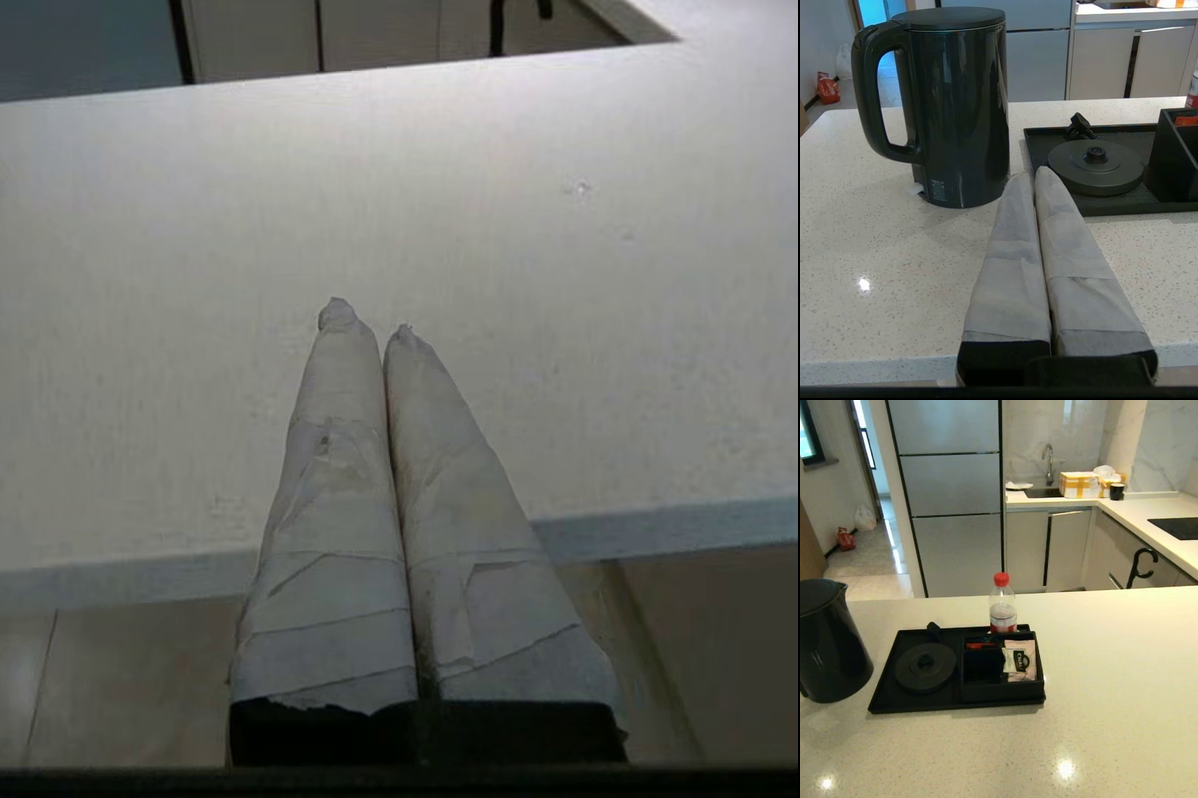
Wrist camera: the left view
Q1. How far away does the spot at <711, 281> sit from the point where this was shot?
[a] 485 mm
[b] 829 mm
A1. a

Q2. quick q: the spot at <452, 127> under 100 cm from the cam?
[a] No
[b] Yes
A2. b

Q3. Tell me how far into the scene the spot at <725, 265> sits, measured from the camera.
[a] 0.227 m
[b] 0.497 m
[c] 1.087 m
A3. b

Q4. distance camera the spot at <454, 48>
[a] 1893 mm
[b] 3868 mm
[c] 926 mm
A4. a

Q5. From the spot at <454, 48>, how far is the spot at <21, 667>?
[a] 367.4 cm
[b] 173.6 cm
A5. b

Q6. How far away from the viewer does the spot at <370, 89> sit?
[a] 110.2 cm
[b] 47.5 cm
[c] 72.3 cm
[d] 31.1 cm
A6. c

